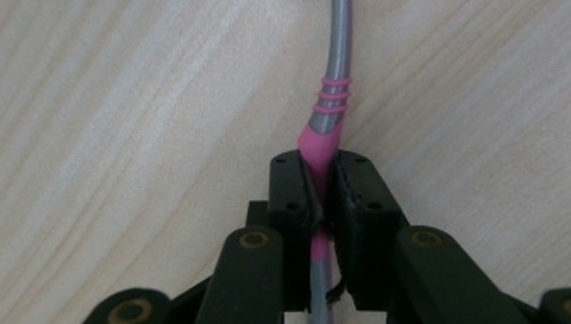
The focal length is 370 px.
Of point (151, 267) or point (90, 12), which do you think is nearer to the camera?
point (90, 12)

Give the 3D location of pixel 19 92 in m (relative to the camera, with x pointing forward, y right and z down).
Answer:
(0.114, -0.083, -0.022)

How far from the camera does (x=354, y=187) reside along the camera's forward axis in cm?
7.6

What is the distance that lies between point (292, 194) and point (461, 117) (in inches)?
2.31

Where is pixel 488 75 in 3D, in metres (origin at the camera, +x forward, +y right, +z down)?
(0.099, 0.056, -0.024)

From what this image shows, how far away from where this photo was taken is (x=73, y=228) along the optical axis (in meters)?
0.125

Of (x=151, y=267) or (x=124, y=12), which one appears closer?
(x=124, y=12)

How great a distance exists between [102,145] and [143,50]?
1.30 inches

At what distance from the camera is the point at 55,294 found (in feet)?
0.435

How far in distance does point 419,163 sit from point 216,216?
6.5cm

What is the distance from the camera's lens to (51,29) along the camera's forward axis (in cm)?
10.8

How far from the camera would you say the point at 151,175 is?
0.383 ft

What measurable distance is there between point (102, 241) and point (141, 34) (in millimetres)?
70

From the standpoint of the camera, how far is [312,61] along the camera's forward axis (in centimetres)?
10.3

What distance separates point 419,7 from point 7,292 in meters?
0.167

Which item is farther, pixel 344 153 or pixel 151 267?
pixel 151 267

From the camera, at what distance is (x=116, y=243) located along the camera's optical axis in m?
0.125

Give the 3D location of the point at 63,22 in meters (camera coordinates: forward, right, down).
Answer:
(0.107, -0.065, -0.041)

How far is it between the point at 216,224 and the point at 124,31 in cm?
6.4

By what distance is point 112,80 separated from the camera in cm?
11.0

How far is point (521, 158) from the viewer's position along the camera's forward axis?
4.10 inches
